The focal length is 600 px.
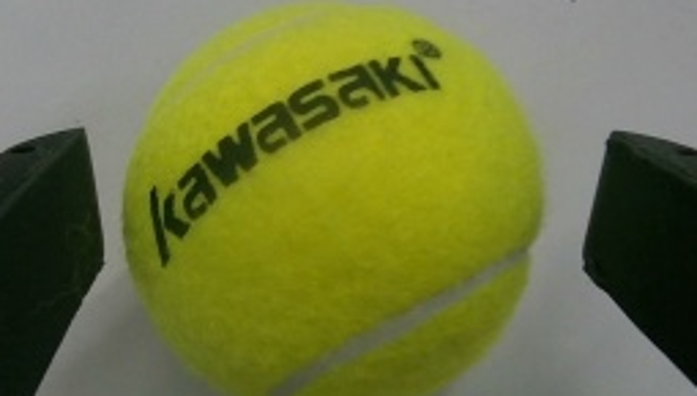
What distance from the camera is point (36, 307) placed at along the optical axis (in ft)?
0.25

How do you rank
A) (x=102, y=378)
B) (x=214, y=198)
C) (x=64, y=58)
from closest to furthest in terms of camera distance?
(x=214, y=198), (x=102, y=378), (x=64, y=58)

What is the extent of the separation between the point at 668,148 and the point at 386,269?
5.2 cm

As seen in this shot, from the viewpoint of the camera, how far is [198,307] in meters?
0.07

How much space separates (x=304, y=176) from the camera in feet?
0.23

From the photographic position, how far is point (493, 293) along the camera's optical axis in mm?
80

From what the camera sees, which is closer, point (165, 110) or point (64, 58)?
point (165, 110)

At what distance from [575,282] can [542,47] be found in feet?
0.20

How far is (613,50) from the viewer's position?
161 millimetres

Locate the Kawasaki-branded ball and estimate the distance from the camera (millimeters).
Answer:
(337,206), 69 millimeters

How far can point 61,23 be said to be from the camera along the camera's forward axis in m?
0.14

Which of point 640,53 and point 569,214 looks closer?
point 569,214

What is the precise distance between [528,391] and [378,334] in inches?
2.67

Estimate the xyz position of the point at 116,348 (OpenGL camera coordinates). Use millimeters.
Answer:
(-47, -30, -115)

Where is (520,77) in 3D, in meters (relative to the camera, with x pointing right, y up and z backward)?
(0.043, 0.030, -0.153)

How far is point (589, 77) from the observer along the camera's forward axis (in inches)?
6.18

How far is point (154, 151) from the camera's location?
0.08 m

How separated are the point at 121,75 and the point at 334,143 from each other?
0.284 feet
